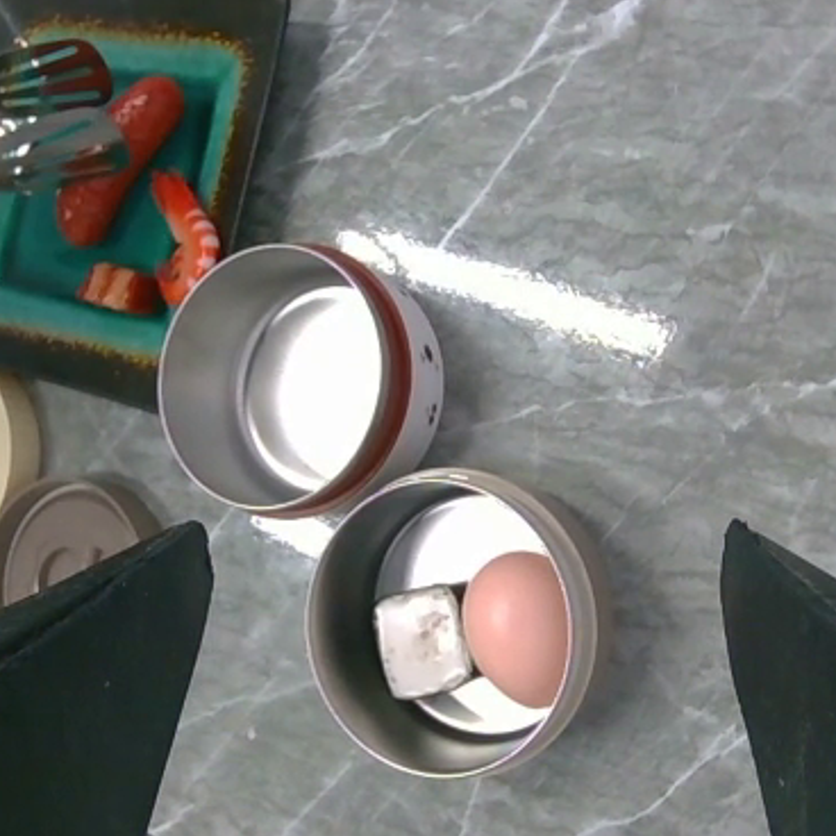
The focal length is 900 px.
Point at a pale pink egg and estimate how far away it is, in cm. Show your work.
Pixel: (516, 623)
Endpoints: (509, 555), (522, 702)
Apparent size = √((522 - 509)² + (702 - 555)²) = 148 px
Actual size ≈ 5.5 cm
Distance = focal length · actual size / apparent size = 900 · 5.5 / 148 = 33.4 cm
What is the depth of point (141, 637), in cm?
12.1
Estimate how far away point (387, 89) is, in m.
0.416
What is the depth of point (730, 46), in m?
0.357
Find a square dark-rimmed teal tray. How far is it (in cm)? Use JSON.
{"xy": [3, 276], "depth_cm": 48.7}
